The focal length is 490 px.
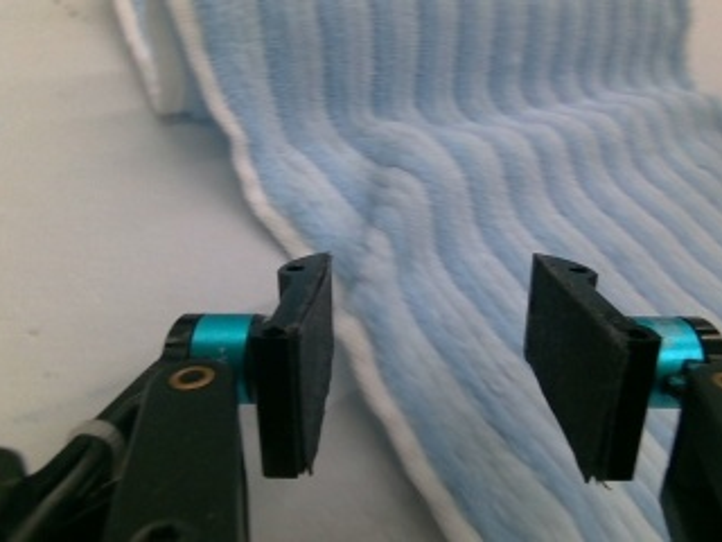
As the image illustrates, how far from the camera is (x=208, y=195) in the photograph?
5.64 inches

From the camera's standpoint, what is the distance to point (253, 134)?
0.144 meters

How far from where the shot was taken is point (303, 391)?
7.3 cm

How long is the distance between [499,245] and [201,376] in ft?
0.360

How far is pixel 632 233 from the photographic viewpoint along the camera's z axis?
0.567ft

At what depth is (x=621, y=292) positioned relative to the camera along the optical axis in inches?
6.08

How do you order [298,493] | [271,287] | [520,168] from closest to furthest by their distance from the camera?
[298,493], [271,287], [520,168]

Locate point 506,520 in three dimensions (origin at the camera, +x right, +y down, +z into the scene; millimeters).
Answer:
(32, 55, 105)

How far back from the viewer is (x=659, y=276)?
0.535 ft

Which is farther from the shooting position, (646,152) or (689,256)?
(646,152)

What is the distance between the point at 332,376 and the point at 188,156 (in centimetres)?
8.2

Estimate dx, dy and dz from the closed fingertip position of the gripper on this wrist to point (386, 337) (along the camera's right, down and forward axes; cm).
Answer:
(-0.9, 0.7, -0.5)

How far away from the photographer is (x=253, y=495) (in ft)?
0.323

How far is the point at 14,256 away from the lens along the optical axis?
0.391 ft

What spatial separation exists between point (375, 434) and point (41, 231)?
9.6 cm

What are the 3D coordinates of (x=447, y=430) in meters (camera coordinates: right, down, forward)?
(0.020, 0.037, 0.114)

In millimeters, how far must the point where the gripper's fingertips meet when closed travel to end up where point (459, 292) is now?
18

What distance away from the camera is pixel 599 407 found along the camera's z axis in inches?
2.88

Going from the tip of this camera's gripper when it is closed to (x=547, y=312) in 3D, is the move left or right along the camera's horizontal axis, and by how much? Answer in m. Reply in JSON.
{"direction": "right", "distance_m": 0.021}

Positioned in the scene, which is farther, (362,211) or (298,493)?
(362,211)

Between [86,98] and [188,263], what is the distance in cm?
7.2

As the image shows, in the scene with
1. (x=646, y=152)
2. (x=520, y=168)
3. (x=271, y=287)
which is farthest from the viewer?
(x=646, y=152)

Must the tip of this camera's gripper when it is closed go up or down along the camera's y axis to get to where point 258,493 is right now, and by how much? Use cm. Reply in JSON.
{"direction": "down", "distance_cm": 3.7}

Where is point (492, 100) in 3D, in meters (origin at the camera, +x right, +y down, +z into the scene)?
(0.051, -0.066, 0.187)

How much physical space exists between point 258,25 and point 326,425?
10.7 centimetres

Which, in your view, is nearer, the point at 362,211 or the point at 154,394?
the point at 154,394
